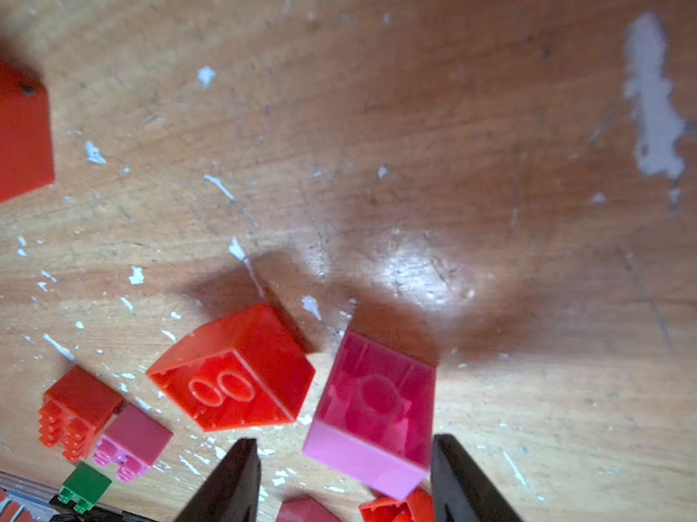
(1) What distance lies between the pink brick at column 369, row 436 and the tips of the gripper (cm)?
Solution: 1.7
